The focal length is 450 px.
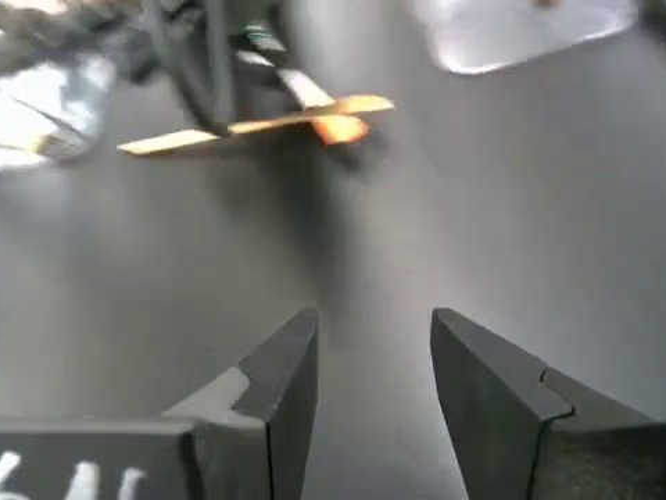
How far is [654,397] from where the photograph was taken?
20.7cm

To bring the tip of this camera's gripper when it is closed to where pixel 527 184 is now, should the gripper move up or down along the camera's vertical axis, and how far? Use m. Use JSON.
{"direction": "up", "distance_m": 0.061}

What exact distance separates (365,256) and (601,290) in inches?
5.21

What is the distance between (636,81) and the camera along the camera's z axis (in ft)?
1.016

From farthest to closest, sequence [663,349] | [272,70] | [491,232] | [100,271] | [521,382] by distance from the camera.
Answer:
[272,70]
[100,271]
[491,232]
[663,349]
[521,382]

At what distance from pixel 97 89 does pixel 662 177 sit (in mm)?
488

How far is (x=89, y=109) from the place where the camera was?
435mm

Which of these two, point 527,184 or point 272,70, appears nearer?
point 527,184

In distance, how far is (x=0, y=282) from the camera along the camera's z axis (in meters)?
0.339

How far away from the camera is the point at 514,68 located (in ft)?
1.117

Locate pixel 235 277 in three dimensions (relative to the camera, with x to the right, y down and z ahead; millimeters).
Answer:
(-64, 18, 294)

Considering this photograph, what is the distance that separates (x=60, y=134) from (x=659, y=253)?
1.579 feet

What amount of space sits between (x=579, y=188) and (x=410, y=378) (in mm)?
159

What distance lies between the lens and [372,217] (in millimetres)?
296

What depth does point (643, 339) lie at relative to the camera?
222 millimetres

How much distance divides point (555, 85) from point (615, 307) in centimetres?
17.6

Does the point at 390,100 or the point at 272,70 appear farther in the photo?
the point at 272,70

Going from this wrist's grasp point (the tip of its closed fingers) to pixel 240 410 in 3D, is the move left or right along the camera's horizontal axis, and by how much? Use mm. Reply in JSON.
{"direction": "left", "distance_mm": 23}

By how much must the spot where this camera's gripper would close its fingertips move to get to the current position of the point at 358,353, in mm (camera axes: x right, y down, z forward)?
(3, 39, 140)

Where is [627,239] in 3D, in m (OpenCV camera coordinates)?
(0.167, -0.006, 0.251)

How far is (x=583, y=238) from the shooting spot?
0.257 m

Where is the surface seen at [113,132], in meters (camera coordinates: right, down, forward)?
(-0.201, -0.107, 0.409)

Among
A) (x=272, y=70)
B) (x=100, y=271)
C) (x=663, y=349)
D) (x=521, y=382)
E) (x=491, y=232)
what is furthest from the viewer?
(x=272, y=70)

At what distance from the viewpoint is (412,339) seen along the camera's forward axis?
0.247 m

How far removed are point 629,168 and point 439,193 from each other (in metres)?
0.116

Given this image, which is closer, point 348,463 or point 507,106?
point 348,463

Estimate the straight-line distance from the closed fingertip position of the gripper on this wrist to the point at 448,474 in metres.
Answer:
0.139
